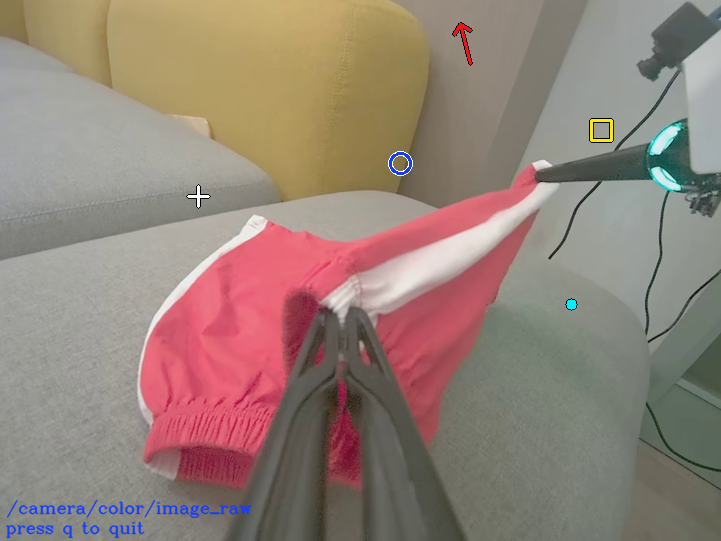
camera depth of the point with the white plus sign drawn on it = 607 mm
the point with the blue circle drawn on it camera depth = 895 mm
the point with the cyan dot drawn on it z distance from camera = 461 mm
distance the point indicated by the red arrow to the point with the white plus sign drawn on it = 652 mm
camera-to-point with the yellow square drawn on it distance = 892 mm
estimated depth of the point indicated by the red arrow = 796 mm
